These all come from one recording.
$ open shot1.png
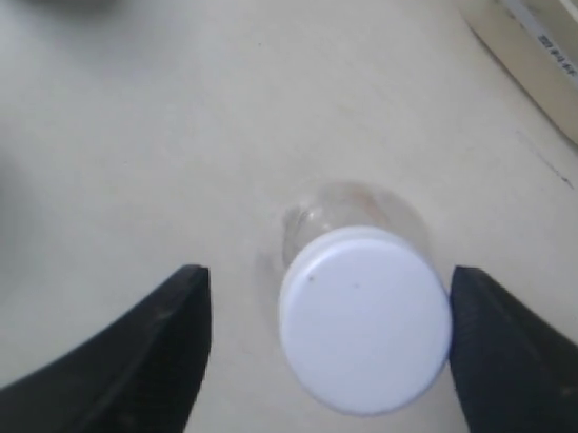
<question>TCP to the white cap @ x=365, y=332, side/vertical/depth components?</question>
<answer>right 0.3 in; down 0.1 in; back 0.3 in</answer>
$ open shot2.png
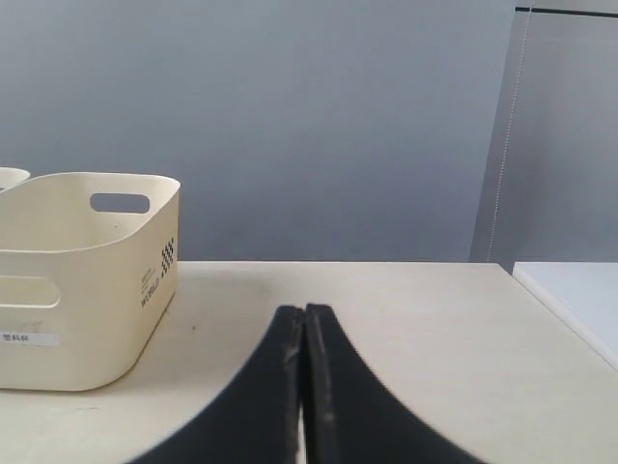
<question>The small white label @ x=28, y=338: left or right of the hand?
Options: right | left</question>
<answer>left</answer>
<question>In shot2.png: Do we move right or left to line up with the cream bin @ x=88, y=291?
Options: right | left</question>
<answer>left</answer>
